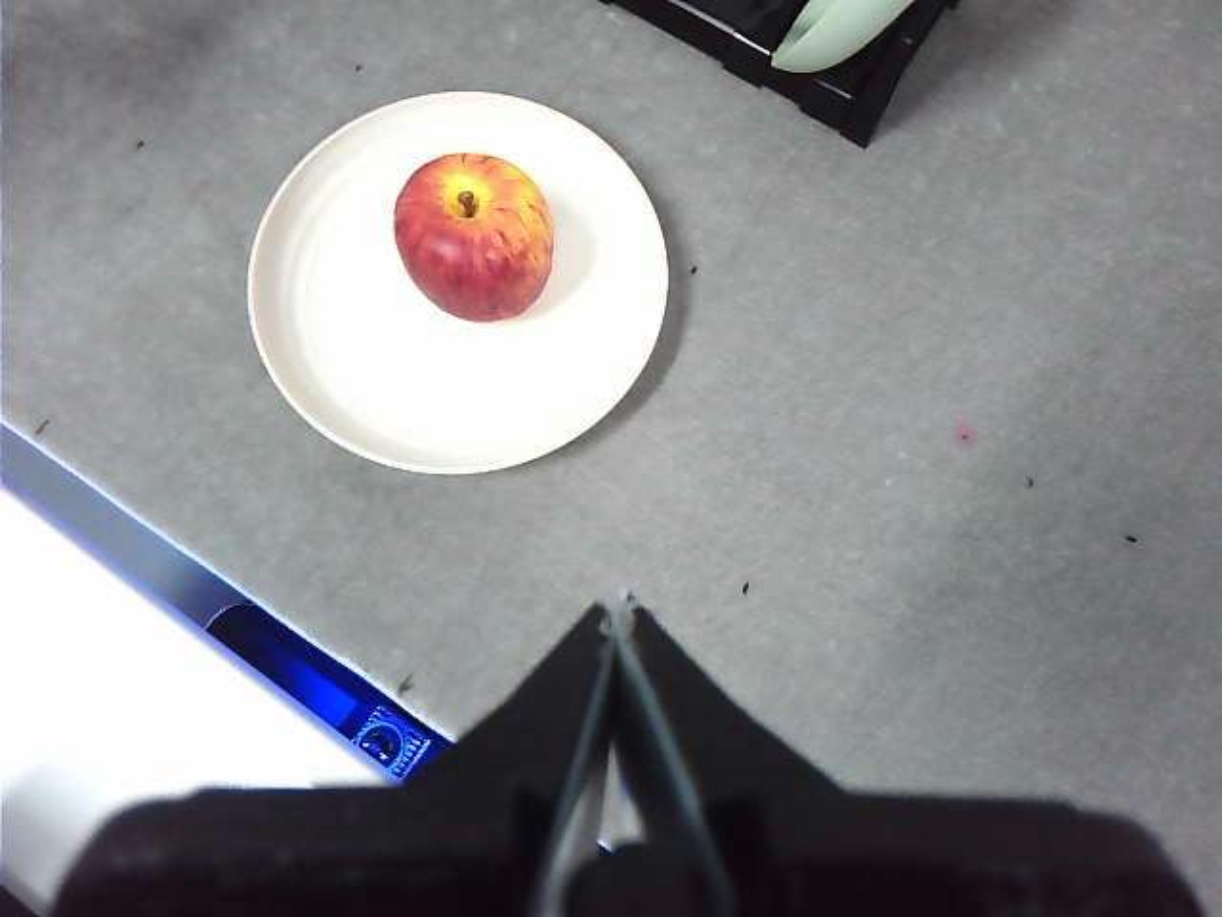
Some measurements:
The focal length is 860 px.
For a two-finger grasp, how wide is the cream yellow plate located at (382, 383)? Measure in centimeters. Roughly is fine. 20
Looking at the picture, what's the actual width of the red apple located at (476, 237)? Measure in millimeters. 69
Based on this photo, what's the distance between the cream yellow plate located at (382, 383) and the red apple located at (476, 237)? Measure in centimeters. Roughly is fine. 10
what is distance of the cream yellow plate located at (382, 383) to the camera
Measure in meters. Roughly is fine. 0.42
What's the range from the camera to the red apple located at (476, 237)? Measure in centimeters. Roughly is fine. 37
